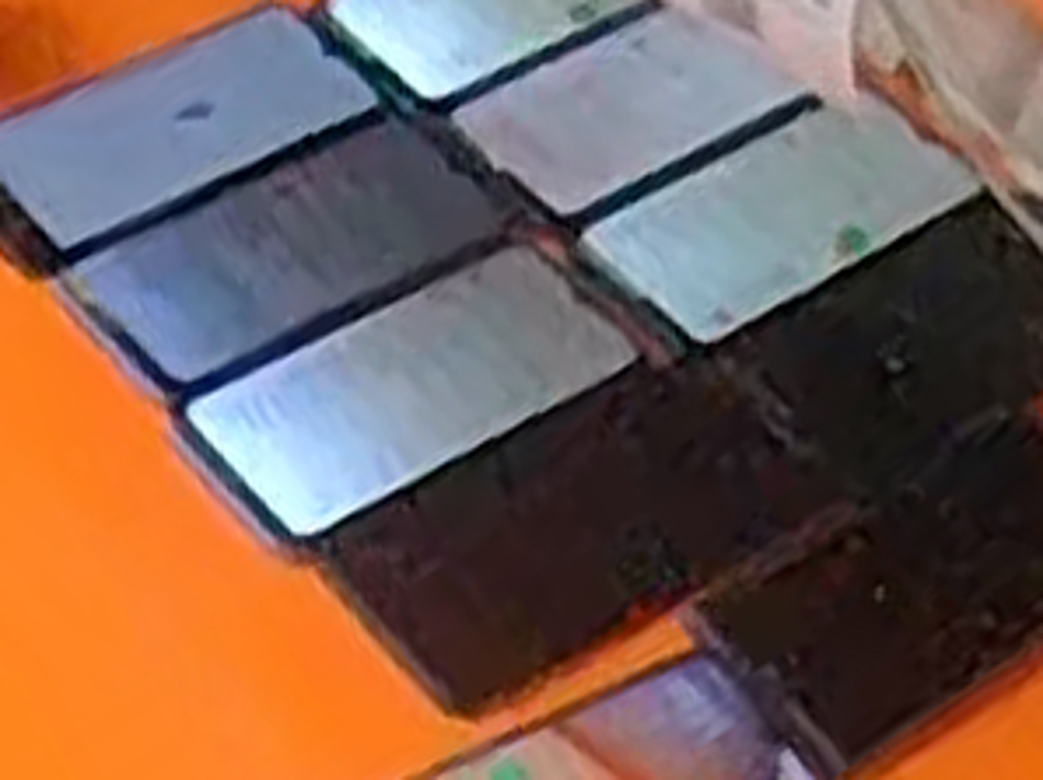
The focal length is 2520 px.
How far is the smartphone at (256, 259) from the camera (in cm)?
91.0
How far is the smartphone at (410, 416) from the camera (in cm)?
87.7
